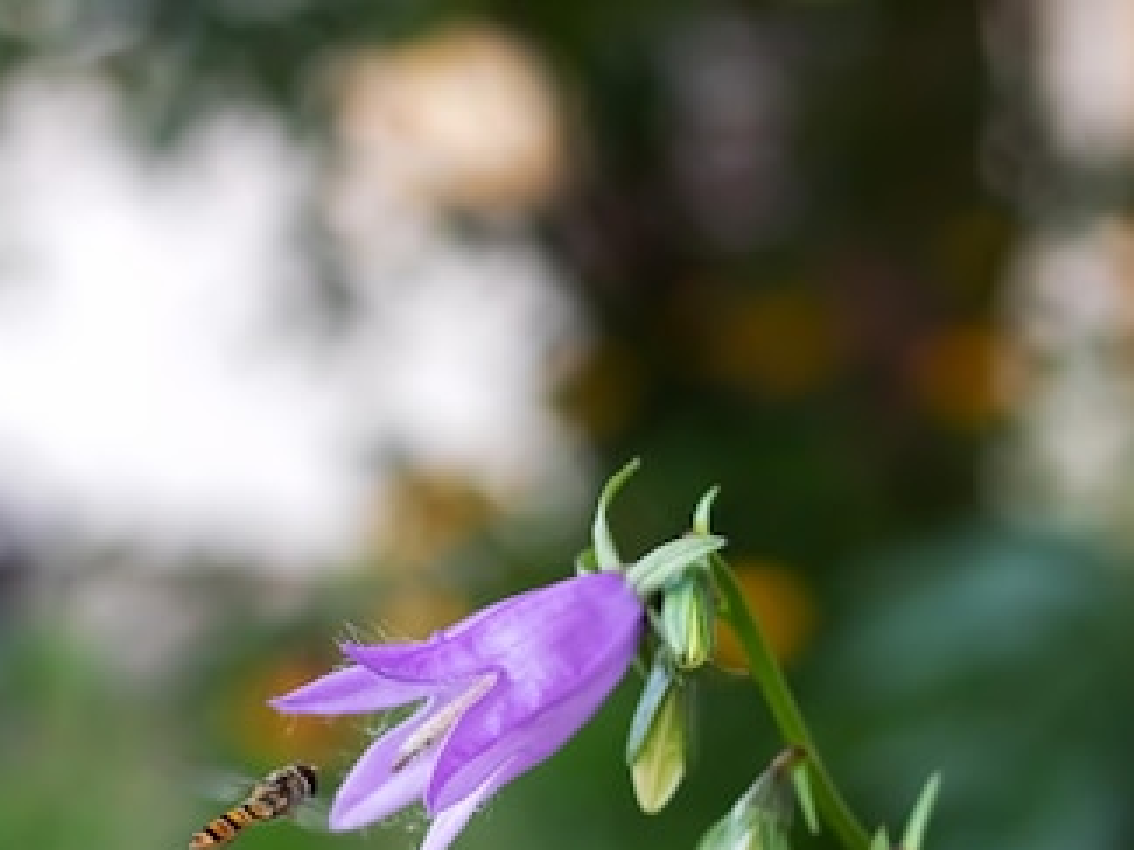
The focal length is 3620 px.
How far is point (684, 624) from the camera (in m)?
0.246
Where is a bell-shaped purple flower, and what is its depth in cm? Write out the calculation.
Pixel: (477, 701)
Endpoints: (330, 813), (642, 603)
Apparent span = √((642 - 330)² + (813 - 603)²) = 376 px
Actual span ≈ 2.6 cm
Depth = focal length · actual span / apparent span = 3620 · 2.6 / 376 = 25.0 cm
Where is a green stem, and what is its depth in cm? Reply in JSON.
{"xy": [789, 722], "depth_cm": 24.7}
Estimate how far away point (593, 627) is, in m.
0.248
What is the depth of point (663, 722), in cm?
25.3
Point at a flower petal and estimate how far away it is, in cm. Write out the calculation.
Pixel: (509, 631)
Endpoints: (362, 666), (635, 596)
Apparent span = √((635 - 362)² + (666 - 596)²) = 282 px
Actual span ≈ 1.9 cm
Depth = focal length · actual span / apparent span = 3620 · 1.9 / 282 = 24.4 cm
